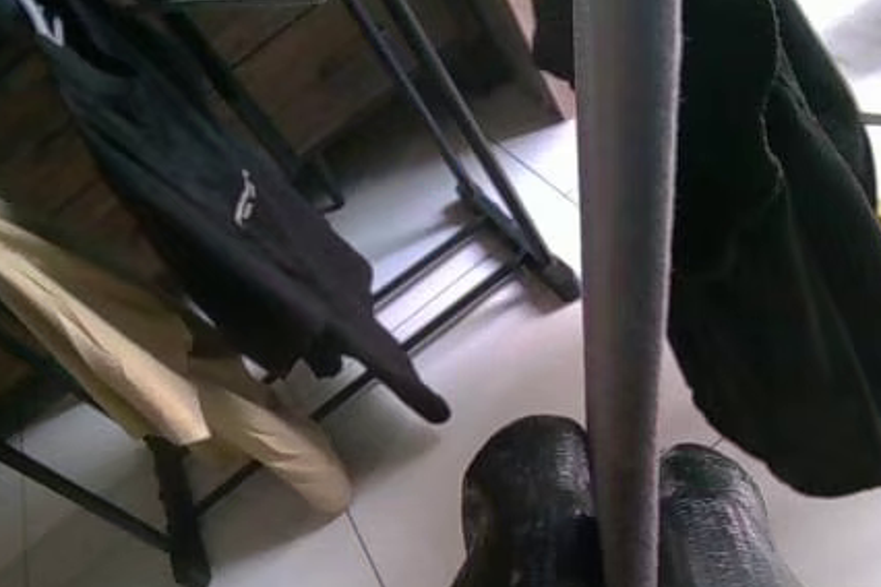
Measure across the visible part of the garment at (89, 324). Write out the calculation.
Physical size: about 11.0 cm
Edge pixels: (58, 359), (130, 280)
Apparent size = sqrt((130 - 58)^2 + (359 - 280)^2) = 107 px
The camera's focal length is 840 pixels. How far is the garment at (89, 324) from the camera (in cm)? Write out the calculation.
Depth = focal length * physical size / apparent size = 840 * 11.0 / 107 = 86.4 cm
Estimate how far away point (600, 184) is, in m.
0.061
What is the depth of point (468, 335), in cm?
125.2
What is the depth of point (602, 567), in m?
0.067
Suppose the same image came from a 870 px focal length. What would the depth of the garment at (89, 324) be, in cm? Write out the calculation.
Depth = focal length * physical size / apparent size = 870 * 11.0 / 107 = 89.4 cm
